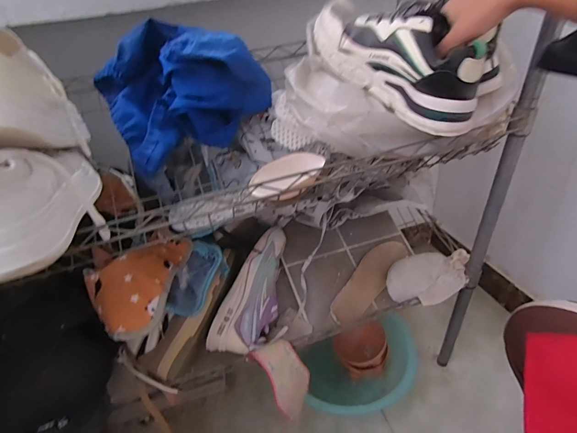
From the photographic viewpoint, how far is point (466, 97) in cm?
41.2

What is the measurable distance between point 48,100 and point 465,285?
0.757 meters

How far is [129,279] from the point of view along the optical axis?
0.490 metres

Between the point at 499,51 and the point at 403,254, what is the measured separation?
16.83 inches

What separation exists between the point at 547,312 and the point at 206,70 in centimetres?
61.3

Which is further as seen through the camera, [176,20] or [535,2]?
[176,20]

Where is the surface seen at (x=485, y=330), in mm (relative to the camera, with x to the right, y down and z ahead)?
(555, 321, 942)

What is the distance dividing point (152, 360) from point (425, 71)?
1.933 feet

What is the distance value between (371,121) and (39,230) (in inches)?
15.57

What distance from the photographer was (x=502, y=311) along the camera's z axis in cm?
103.8

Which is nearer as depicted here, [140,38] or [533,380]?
[533,380]

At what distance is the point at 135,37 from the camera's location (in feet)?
1.748

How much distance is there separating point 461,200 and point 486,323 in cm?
38.6

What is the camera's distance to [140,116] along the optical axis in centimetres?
53.1

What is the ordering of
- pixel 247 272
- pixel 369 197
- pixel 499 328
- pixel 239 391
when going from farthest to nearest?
pixel 499 328, pixel 239 391, pixel 369 197, pixel 247 272

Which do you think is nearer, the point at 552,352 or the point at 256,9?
the point at 552,352

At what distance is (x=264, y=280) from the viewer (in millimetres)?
632

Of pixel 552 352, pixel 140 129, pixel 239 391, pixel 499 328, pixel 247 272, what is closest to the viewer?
pixel 552 352

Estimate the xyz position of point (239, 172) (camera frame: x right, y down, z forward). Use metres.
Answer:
(-0.088, -0.078, 0.594)

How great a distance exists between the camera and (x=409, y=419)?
2.495 feet

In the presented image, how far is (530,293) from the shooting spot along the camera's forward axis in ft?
2.951

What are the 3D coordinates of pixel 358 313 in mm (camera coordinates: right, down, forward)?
(142, 197, 678)

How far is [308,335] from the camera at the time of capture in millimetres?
626
